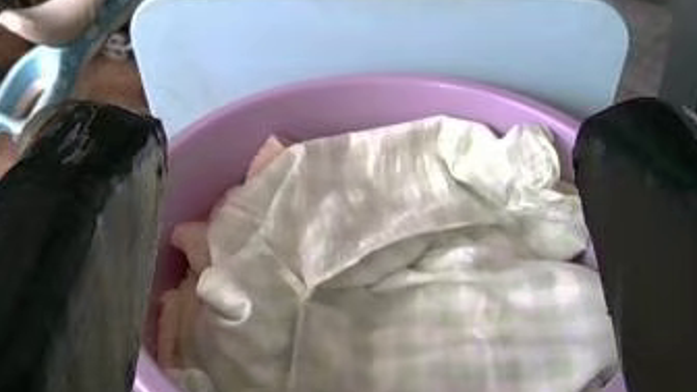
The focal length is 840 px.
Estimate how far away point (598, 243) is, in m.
0.101
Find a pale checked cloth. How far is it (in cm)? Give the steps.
Pixel: (403, 289)
Opposite edges: (157, 335), (578, 261)
Apparent size = √((578 - 157)² + (335 - 261)²) = 427 px
Real size ≈ 25.6 cm
Distance from the camera = focal length · real size / apparent size = 840 · 25.6 / 427 = 50.4 cm
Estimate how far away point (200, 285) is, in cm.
47.8
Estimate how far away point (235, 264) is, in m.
0.495
